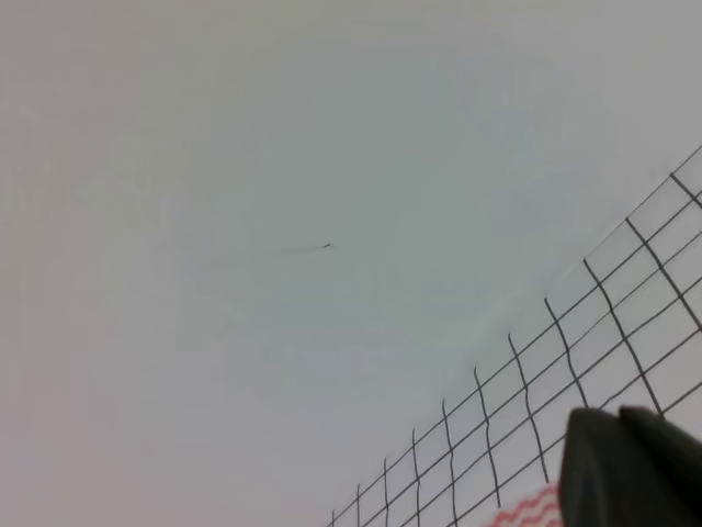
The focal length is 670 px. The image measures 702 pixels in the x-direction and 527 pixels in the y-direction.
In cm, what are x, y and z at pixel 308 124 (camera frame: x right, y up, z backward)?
(-2.4, 12.5, -52.9)

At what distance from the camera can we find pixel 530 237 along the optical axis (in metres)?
0.586

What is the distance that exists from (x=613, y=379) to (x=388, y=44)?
11.29 inches

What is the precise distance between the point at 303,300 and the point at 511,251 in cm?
19.4

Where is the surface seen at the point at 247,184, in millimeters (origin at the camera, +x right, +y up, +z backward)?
(-76, 81, -555)

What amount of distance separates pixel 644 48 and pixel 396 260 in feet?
0.834

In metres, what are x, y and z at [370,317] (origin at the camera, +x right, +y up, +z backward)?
(0.030, -0.033, -0.635)

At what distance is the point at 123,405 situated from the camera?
27.12 inches

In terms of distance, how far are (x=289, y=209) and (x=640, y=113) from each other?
0.290 m

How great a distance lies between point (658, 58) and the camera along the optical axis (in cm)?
50.6

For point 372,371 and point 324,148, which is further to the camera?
point 372,371

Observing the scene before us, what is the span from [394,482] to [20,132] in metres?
0.432

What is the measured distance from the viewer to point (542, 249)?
1.940 feet

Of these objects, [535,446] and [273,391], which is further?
[273,391]

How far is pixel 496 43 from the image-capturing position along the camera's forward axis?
0.499 meters

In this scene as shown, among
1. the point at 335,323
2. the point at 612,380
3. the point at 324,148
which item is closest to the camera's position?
the point at 612,380

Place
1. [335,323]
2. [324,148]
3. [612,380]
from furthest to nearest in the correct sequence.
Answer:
[335,323], [324,148], [612,380]

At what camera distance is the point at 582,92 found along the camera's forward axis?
52.0cm

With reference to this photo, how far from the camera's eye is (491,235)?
587 millimetres

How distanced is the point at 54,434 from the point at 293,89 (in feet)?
1.483

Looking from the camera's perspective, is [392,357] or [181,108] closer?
[181,108]

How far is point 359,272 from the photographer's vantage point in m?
0.608

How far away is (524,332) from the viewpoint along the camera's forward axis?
1.880 feet
